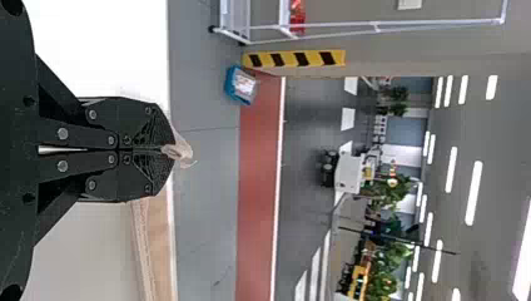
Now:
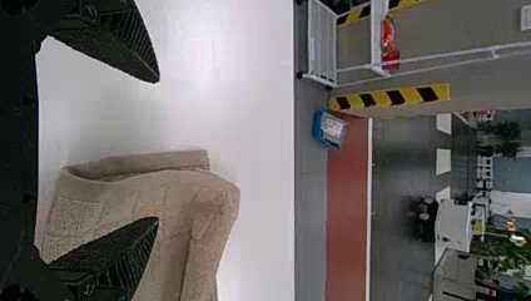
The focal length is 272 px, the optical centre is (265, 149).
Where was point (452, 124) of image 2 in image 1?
[358, 86]
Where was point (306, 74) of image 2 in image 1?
[217, 28]
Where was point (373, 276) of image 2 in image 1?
[281, 219]
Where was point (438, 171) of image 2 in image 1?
[343, 127]
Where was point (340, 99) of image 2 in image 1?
[252, 57]
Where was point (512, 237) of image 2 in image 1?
[388, 180]
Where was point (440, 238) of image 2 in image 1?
[338, 185]
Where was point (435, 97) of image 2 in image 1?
[333, 61]
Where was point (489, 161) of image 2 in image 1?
[384, 119]
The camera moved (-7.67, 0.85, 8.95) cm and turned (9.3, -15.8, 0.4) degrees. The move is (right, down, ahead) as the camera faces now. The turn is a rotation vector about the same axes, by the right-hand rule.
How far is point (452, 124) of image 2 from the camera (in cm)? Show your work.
Same point in image 1: (358, 86)
Lens distortion: small
Without the rotation = (358, 86) rotated by (-9.3, 15.8, -0.4) degrees = (449, 125)
Shift in x = 449 - 452 = -3 px, too small to triangulate
Estimated depth: about 710.3 cm
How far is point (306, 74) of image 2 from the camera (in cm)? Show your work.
Same point in image 1: (217, 28)
Lens distortion: small
Without the rotation = (217, 28) rotated by (-9.3, 15.8, -0.4) degrees = (293, 79)
Shift in x = 293 - 306 = -13 px
Pixels from centre = 293 - 265 = 28 px
Depth = (focal length * move right - pixels from centre * move ahead) / shift = (272 * (-7.67) - 28 * 8.95) / (-13) = (-2086.24 - 250.6) / (-13) = -2336.84 / (-13) = 179.8 cm
